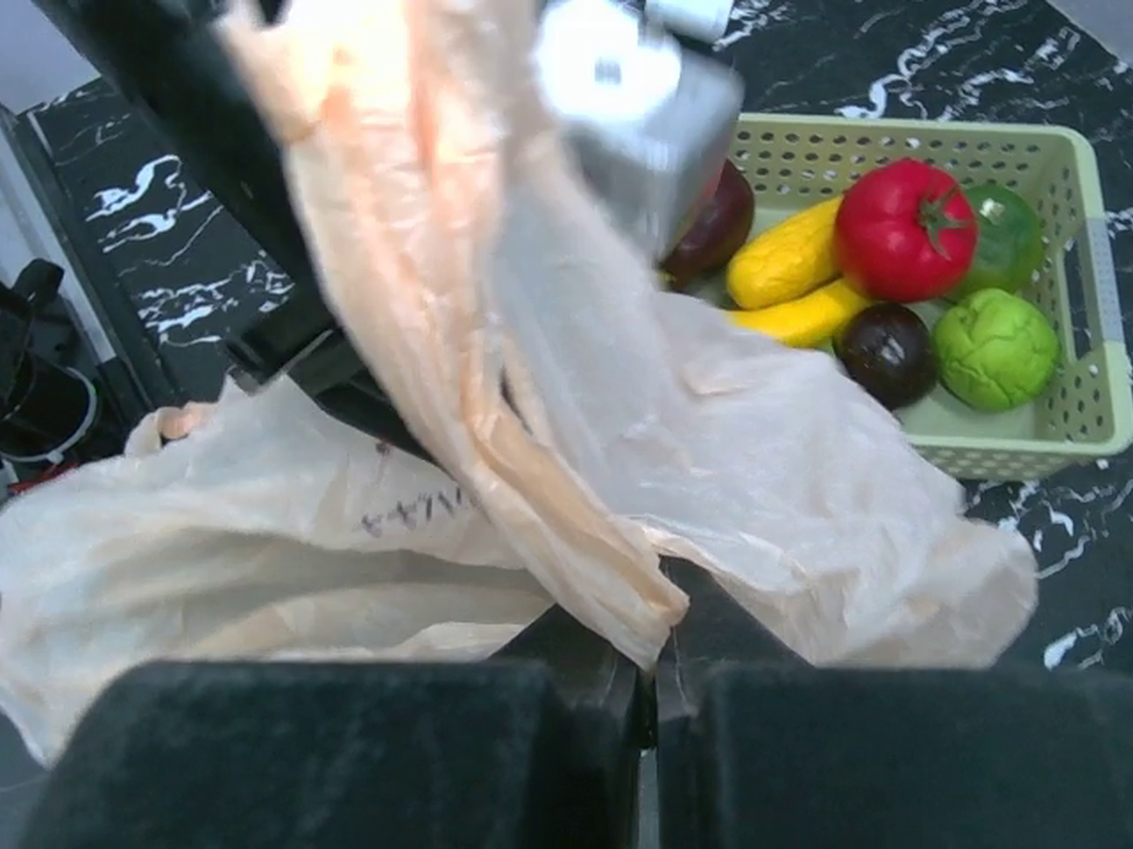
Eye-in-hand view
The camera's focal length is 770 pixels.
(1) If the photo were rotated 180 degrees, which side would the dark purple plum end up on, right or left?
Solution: left
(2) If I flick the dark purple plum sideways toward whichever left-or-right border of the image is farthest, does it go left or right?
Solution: left
